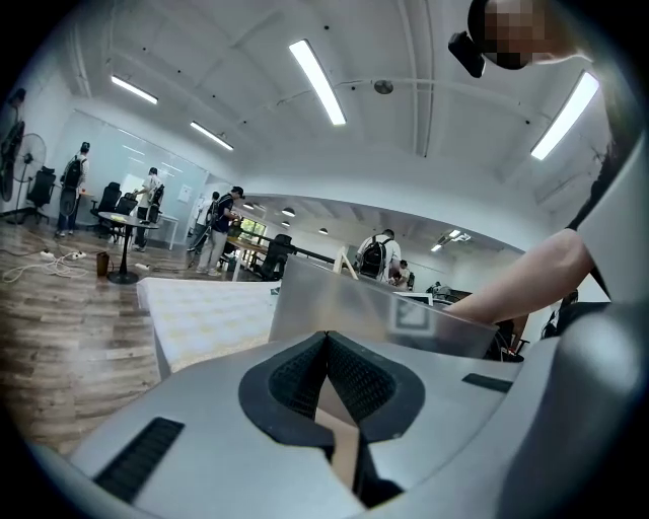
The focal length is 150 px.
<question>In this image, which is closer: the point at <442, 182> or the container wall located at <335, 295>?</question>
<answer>Of the container wall located at <335, 295> and the point at <442, 182>, the one nearer the lens is the container wall located at <335, 295>.</answer>
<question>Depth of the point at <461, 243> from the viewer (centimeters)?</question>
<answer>In camera coordinates, the point at <461, 243> has a depth of 398.6 cm.</answer>
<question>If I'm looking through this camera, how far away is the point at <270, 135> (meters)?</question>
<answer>The point at <270, 135> lies at roughly 3.857 m from the camera.</answer>
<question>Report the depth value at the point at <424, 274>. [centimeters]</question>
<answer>The camera sees the point at <424, 274> at a depth of 455.8 cm.</answer>
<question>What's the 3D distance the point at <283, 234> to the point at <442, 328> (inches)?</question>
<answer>The point at <283, 234> and the point at <442, 328> are 116.0 in apart.</answer>
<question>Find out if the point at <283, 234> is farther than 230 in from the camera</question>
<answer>Nope</answer>
